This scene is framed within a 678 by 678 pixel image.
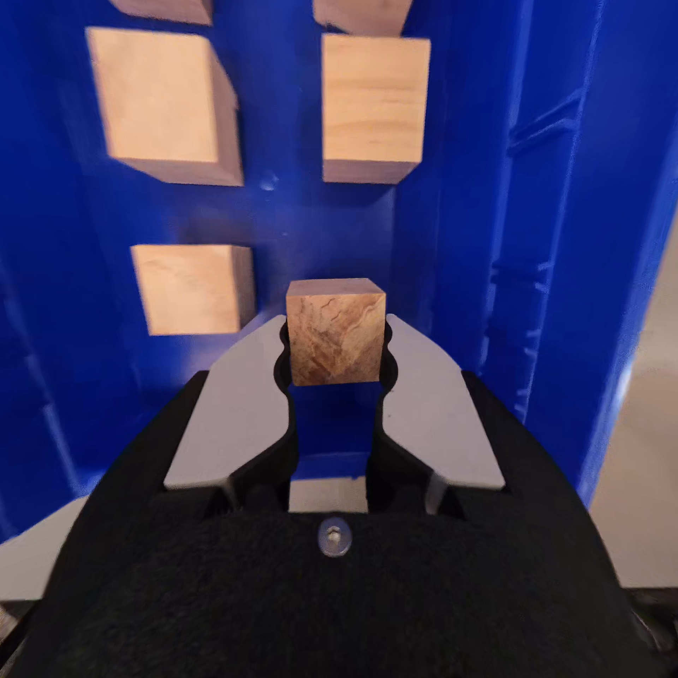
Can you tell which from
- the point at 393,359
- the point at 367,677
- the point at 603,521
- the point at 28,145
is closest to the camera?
the point at 367,677

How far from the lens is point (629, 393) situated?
200 millimetres

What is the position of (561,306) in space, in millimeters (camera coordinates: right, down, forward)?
(71, -10, 90)

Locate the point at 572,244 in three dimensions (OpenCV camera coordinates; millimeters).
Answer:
(70, -28, 85)

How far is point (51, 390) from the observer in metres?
0.125

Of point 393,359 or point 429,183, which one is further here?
point 429,183

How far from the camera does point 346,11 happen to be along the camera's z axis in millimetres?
118

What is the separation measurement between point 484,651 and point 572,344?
8.3 cm

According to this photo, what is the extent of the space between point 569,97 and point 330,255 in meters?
0.108

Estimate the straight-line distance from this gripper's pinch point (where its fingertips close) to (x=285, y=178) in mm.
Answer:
79

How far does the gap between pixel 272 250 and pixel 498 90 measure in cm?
11.8

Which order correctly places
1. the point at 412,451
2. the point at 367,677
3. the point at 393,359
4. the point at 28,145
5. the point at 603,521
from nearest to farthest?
the point at 367,677 → the point at 412,451 → the point at 393,359 → the point at 28,145 → the point at 603,521

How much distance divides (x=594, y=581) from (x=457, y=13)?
202mm

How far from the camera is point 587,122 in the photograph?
0.078 metres

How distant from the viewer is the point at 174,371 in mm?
175

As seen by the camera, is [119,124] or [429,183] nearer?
[119,124]

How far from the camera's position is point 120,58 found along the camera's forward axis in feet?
0.324

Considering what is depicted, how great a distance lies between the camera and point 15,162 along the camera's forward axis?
0.371 ft

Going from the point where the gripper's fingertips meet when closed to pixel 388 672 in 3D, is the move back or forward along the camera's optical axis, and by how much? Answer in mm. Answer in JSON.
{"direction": "back", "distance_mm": 107}

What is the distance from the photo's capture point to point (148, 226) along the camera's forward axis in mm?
150

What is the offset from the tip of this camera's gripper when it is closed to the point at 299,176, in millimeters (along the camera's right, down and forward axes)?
(-19, -75, 5)

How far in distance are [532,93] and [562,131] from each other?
2.1 cm

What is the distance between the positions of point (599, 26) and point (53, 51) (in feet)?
0.681

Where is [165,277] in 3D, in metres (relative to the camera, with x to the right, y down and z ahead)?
(-0.074, -0.026, 0.121)

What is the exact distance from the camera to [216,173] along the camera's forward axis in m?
0.125

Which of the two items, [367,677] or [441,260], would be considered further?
[441,260]

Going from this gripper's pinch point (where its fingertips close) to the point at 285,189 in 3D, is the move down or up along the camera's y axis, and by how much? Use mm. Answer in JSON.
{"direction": "up", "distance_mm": 69}
